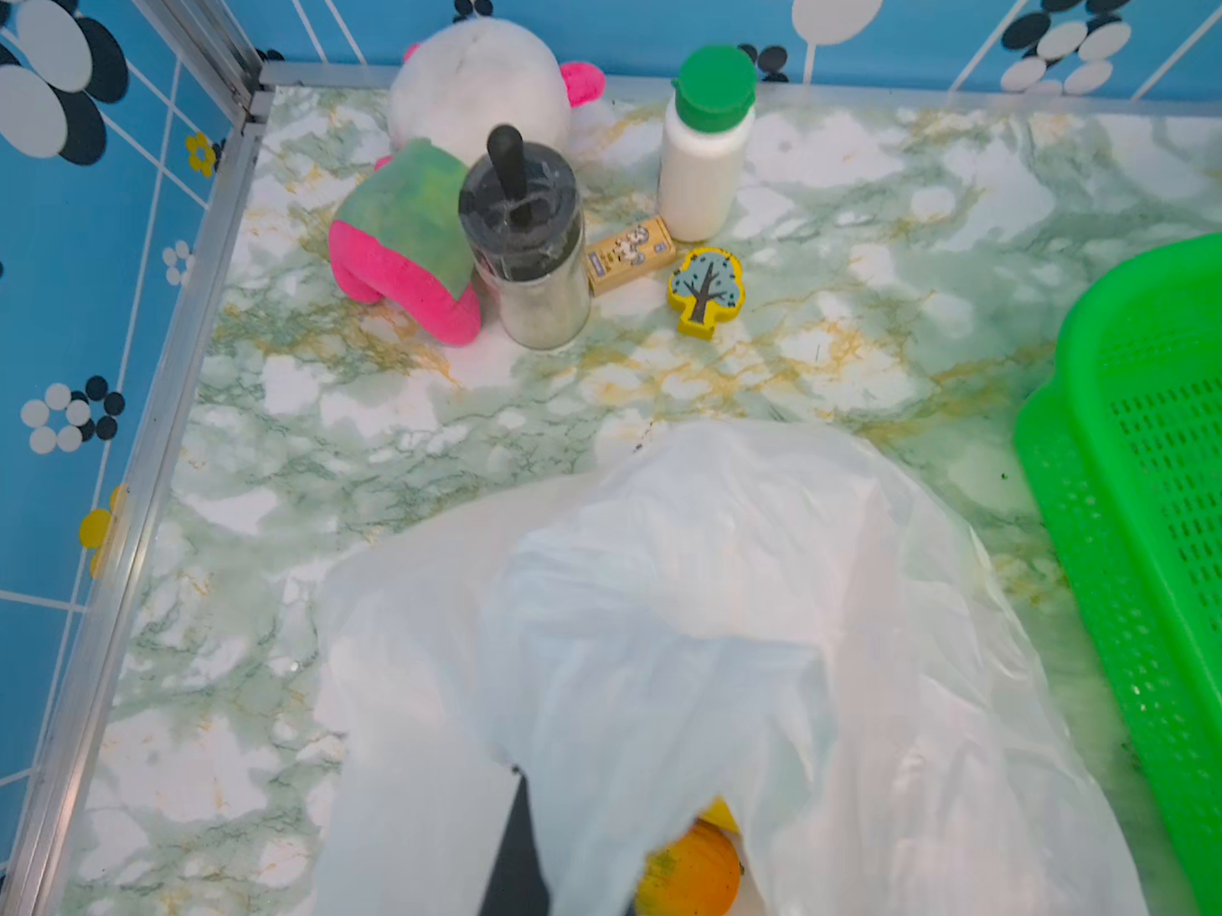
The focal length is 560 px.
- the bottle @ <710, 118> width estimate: 0.05m.
